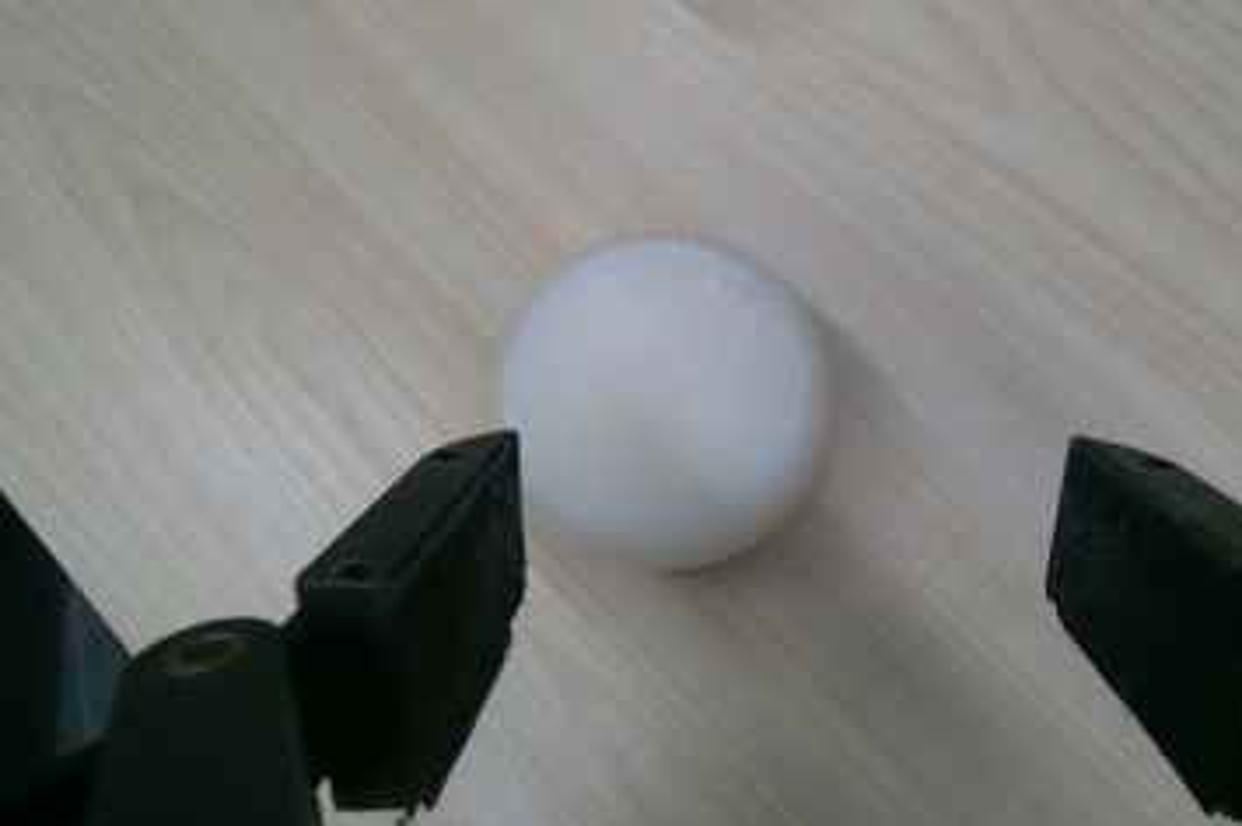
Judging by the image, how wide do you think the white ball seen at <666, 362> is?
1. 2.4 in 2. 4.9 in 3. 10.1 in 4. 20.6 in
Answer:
1
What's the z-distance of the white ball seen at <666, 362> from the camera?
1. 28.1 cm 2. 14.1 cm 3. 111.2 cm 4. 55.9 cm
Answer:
2
